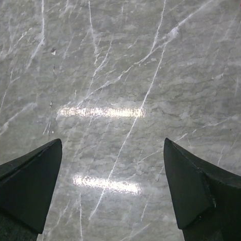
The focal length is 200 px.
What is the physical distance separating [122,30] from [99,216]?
0.333 m

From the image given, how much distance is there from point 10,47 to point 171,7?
0.345 metres

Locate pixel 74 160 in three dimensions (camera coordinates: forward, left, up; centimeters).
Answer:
(36.7, 8.4, -7.4)

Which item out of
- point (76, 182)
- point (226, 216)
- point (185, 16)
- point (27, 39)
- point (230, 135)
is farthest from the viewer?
point (27, 39)

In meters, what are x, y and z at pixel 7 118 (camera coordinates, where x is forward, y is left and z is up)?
(0.423, 0.243, 0.005)

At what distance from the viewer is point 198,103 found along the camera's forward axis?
31.0cm

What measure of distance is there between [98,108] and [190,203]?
28.3 centimetres

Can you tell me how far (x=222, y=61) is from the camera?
11.94 inches

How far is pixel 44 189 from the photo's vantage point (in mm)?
114

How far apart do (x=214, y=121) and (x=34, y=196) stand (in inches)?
10.82

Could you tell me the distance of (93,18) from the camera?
37.7 centimetres

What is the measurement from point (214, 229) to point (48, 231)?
38.7 centimetres

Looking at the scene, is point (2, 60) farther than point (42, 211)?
Yes

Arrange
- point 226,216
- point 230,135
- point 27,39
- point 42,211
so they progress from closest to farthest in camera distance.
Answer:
point 226,216 → point 42,211 → point 230,135 → point 27,39

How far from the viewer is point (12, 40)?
1.427 ft

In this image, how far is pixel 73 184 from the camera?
0.365 meters

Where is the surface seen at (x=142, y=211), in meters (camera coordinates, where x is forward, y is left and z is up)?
(0.324, -0.036, -0.148)

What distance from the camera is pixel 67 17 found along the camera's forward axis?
39.5 centimetres

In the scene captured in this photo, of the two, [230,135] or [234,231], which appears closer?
[234,231]

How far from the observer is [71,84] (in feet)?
1.249

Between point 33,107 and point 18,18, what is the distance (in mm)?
206

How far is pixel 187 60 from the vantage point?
32.0cm

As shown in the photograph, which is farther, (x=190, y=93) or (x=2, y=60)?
(x=2, y=60)
